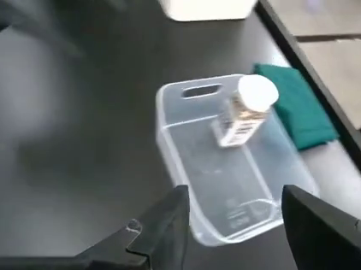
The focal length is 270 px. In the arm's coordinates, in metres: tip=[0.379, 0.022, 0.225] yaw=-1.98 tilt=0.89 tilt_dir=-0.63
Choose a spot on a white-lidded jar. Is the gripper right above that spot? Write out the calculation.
White-lidded jar: pixel (245, 108)
Where the gripper would land: (167, 267)
Gap right in the image ~ 0.069 m
Gap up in the image ~ 0.175 m
Image right, in the arm's axes = (cos(yaw), sin(yaw)) = (cos(-1.98), sin(-1.98)) = (-0.398, -0.917)
Image up, in the arm's axes = (-sin(yaw), cos(yaw)) = (0.917, -0.398)
Move = gap right * image right + gap up * image up = 0.069 * (-0.398, -0.917) + 0.175 * (0.917, -0.398) = (0.133, -0.133) m
New position = tip + move = (0.379, 0.022) + (0.133, -0.133) = (0.512, -0.111) m
Length of the move = sqrt(0.133**2 + (-0.133)**2) = 0.188 m
Lined up (within 0.02 m)? 0.188 >= 0.02, so no
